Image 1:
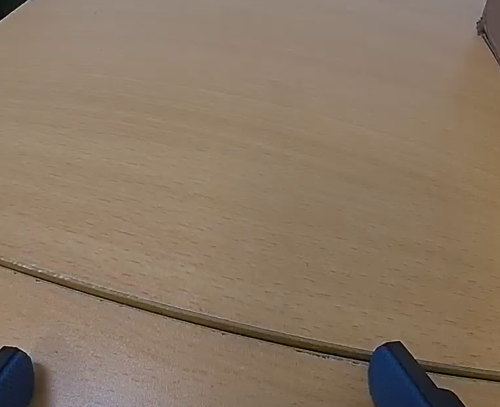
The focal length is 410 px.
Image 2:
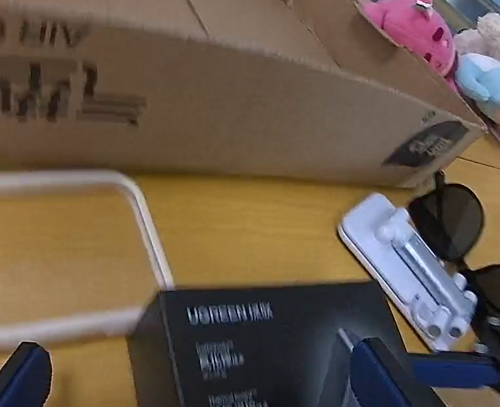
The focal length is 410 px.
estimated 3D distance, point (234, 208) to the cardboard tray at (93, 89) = 101 mm
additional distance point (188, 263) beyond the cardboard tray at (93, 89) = 35 mm
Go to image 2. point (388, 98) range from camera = 209 mm
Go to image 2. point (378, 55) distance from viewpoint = 389 mm
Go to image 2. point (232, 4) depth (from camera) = 411 mm
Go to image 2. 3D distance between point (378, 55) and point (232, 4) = 167 mm
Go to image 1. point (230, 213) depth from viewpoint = 146 mm
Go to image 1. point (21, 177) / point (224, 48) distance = 133 mm
